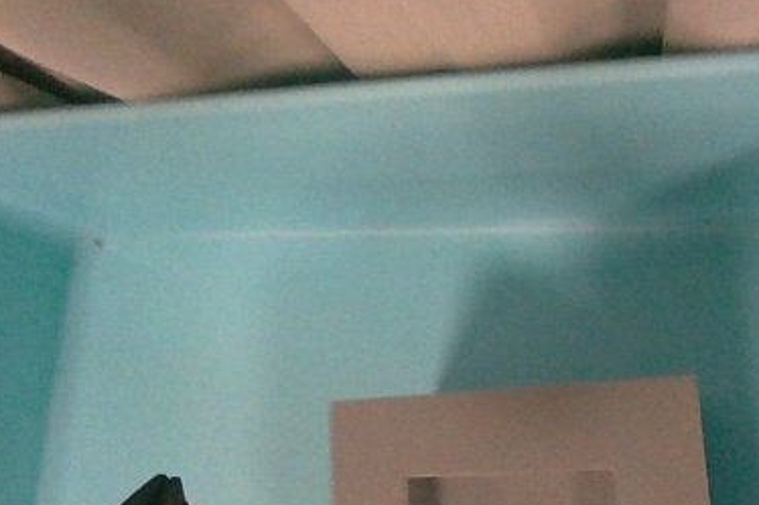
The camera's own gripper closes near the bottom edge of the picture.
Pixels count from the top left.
distance left right from fingers to the box near (74, 305), in centimetres?
=> 15.3 centimetres to the left
What is the forward (approach-axis) distance from the jaw tips to the box near (74, 305), in centimetres?
=> 22.0 centimetres
